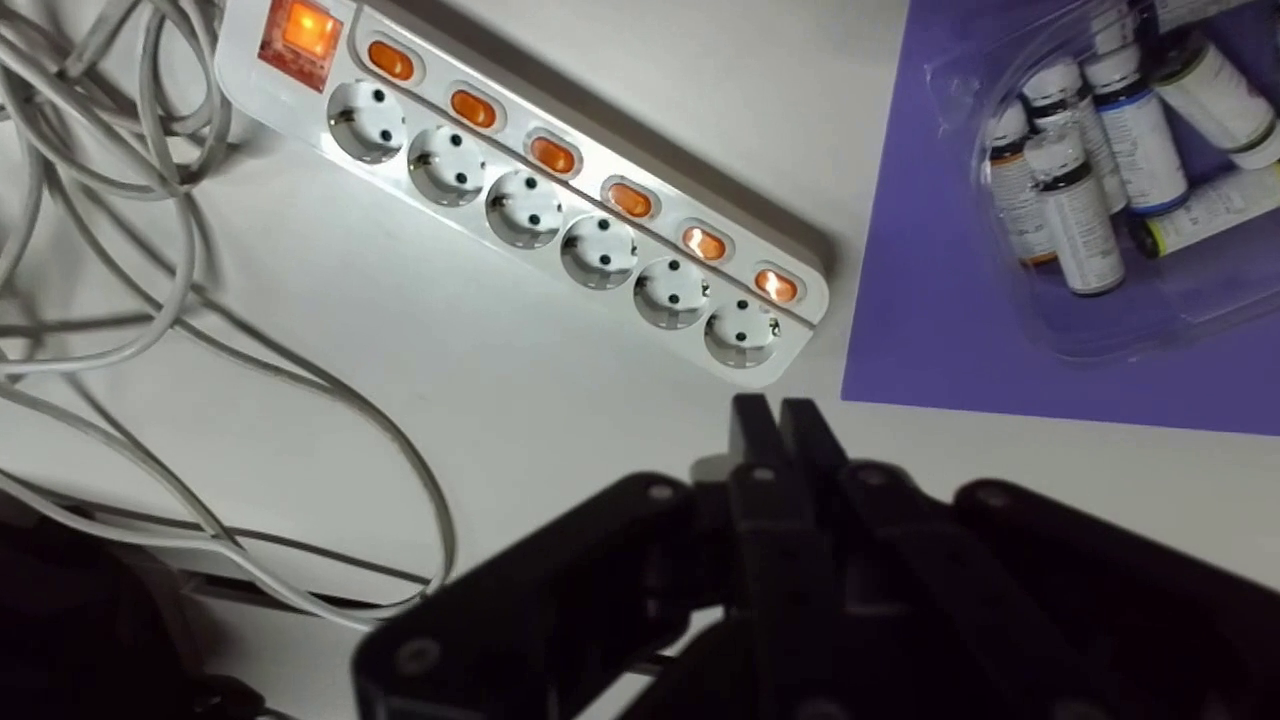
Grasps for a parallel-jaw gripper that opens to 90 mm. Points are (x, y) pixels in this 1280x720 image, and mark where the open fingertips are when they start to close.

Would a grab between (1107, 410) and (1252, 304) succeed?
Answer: No

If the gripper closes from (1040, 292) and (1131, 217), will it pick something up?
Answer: Yes

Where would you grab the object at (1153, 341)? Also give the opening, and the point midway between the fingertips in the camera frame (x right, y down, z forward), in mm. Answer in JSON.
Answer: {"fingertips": [[1012, 330], [1149, 209]], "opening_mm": 78, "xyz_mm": [207, -44, 351]}

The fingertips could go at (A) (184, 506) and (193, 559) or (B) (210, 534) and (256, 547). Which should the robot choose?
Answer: A

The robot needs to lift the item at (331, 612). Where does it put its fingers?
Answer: [[188, 556], [193, 510]]

